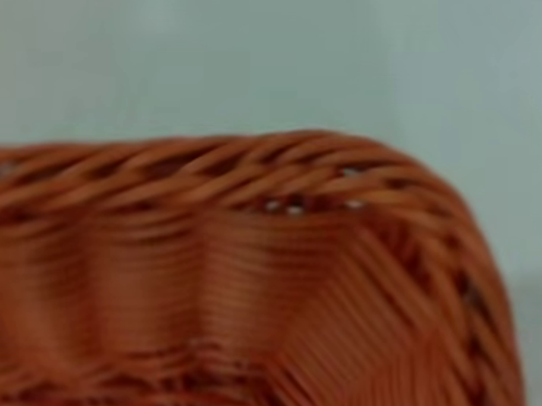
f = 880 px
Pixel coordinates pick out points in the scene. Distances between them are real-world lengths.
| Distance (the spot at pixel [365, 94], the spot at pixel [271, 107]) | 3 centimeters |
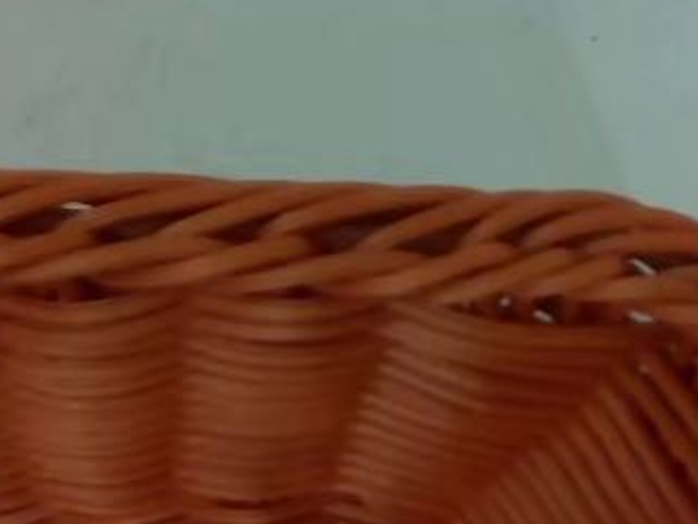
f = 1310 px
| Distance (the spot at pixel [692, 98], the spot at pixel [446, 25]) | 5 centimeters |
